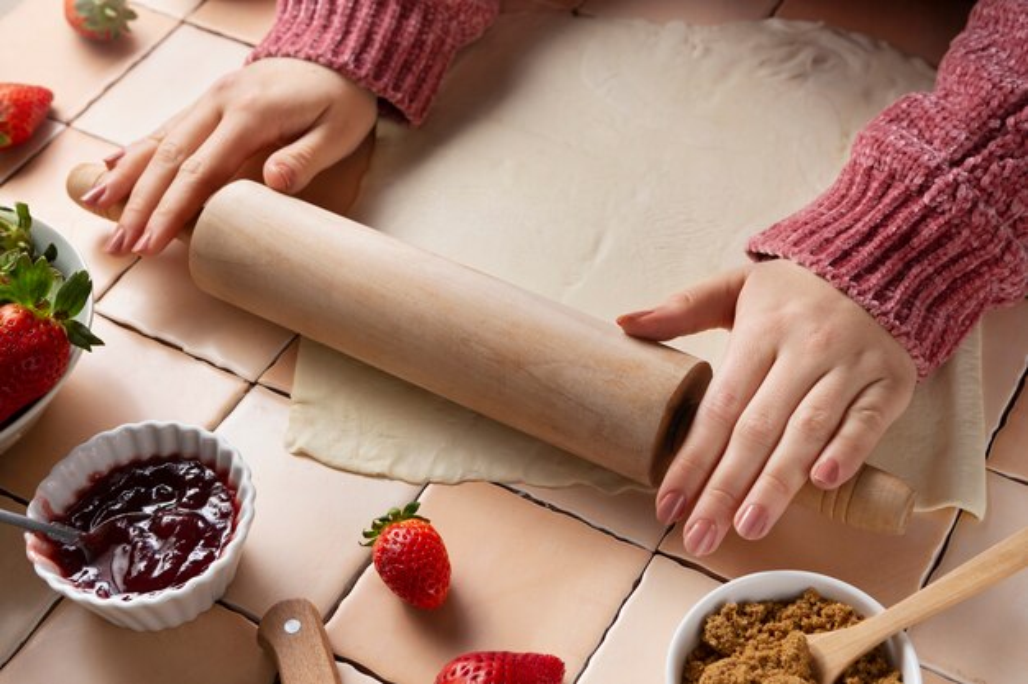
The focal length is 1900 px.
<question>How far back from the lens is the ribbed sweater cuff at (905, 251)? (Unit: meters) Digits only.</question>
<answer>0.786</answer>
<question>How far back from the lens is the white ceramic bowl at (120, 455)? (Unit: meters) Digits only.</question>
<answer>0.749</answer>
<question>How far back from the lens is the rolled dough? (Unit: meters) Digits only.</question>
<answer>0.876</answer>
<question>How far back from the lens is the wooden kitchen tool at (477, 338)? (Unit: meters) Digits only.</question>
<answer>0.768</answer>
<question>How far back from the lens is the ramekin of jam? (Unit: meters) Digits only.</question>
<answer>0.726</answer>
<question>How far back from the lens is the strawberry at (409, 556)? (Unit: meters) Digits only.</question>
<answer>0.727</answer>
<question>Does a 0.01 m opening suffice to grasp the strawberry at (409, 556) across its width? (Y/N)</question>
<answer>N</answer>
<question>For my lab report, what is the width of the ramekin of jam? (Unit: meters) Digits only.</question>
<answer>0.090</answer>
